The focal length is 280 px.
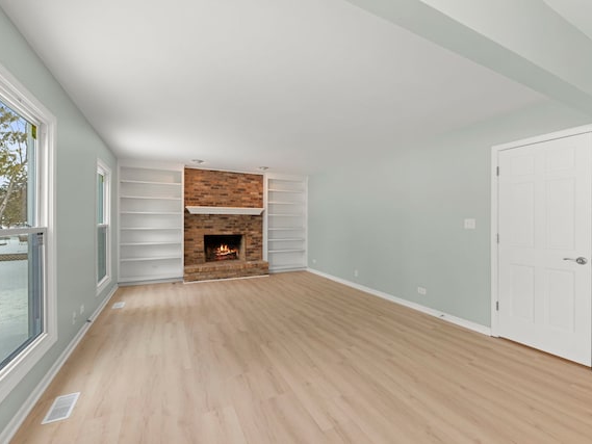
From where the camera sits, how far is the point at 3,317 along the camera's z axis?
1796 mm

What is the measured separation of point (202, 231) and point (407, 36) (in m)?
5.52

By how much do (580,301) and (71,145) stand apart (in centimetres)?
502

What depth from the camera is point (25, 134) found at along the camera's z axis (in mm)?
2039

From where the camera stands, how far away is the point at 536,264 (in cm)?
290

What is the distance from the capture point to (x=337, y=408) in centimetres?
193

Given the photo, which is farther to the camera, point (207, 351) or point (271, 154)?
point (271, 154)

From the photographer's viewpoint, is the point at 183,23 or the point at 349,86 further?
the point at 349,86

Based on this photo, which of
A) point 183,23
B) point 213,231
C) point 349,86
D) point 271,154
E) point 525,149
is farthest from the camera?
point 213,231

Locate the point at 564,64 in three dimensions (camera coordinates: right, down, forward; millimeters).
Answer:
(1573, -921, 1658)

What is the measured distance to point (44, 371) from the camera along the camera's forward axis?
2149mm

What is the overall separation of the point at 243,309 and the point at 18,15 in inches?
142

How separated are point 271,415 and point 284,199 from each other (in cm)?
568

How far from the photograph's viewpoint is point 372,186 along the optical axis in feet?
16.6

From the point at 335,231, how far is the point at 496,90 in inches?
156

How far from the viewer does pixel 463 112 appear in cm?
303

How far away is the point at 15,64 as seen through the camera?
1.72 m

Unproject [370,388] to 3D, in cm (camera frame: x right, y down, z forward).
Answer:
(58, 128, 217)

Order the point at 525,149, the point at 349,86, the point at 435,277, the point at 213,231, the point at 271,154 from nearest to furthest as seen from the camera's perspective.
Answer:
1. the point at 349,86
2. the point at 525,149
3. the point at 435,277
4. the point at 271,154
5. the point at 213,231

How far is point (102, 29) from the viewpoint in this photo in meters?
1.71

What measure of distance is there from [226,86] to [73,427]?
2.68 m

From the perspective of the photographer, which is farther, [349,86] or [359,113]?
[359,113]

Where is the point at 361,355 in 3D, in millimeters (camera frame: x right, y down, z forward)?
(632, 1287, 2713)
